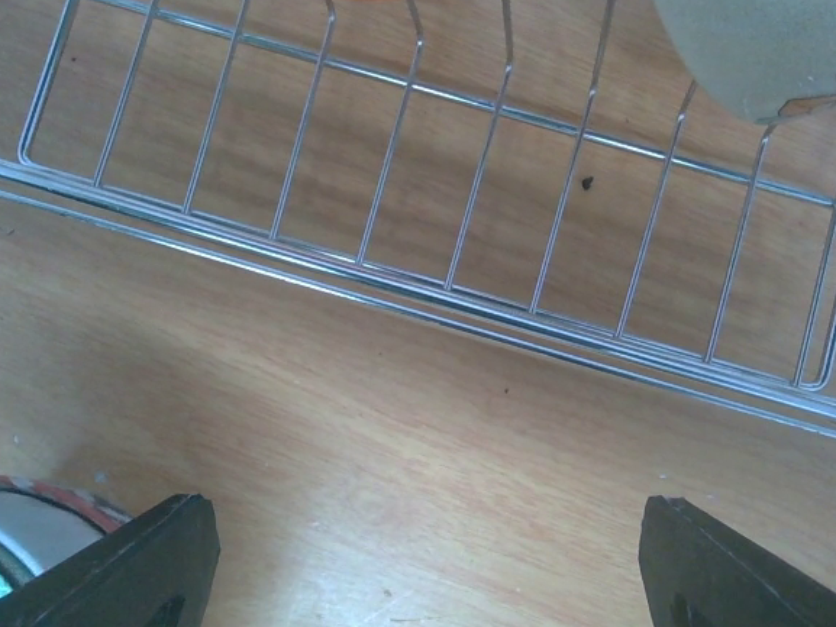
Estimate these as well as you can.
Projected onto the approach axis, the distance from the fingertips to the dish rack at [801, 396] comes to 110 mm.
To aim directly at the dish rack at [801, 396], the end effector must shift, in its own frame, down.
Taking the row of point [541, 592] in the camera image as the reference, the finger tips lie above it.
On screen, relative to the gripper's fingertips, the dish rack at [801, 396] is higher.
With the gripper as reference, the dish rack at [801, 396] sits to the right.
